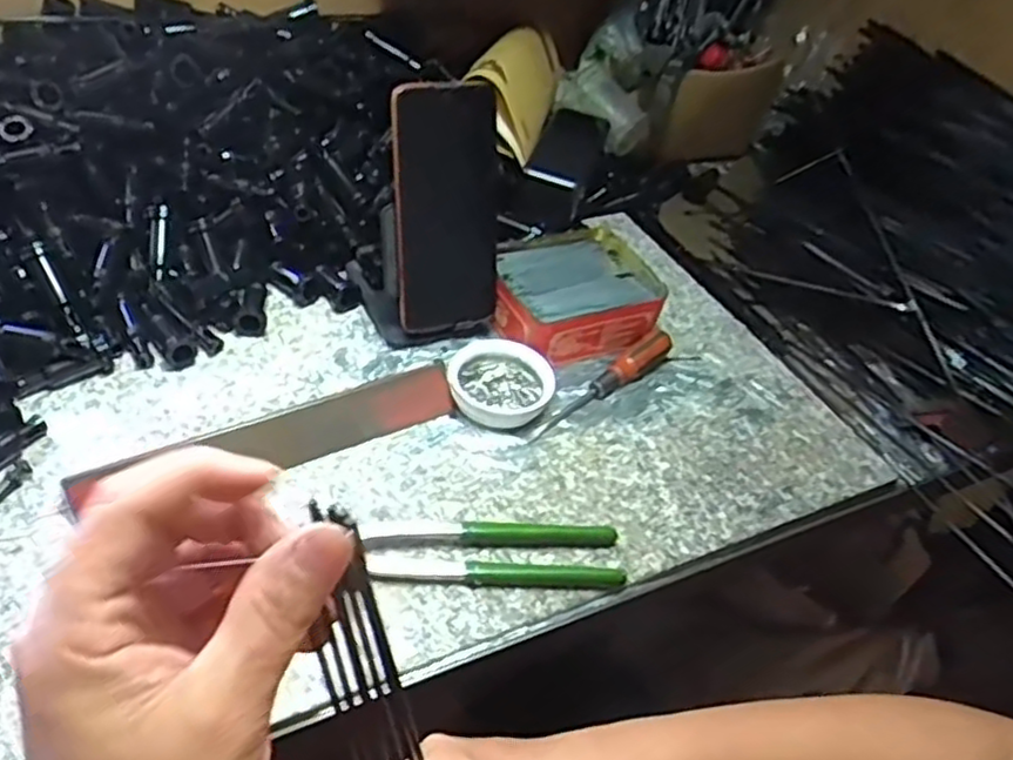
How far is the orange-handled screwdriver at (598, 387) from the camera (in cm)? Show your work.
Edges: (528, 438), (672, 342)
Physical size across the view ≈ 12.6 cm
Size in the image = √((672 − 528)² + (438 − 342)²) = 173 px
Focal length ≈ 800 px
Distance = focal length × physical size / size in the image = 800 × 12.6 / 173 = 58.3 cm
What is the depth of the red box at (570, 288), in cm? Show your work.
Edges: (496, 293), (667, 293)
Physical size across the view ≈ 13.4 cm
Size in the image = 667 − 496 = 171 px
Distance = focal length × physical size / size in the image = 800 × 13.4 / 171 = 62.7 cm
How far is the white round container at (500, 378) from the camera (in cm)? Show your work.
Edges: (446, 381), (556, 381)
Physical size across the view ≈ 7.8 cm
Size in the image = 556 − 446 = 110 px
Distance = focal length × physical size / size in the image = 800 × 7.8 / 110 = 56.7 cm
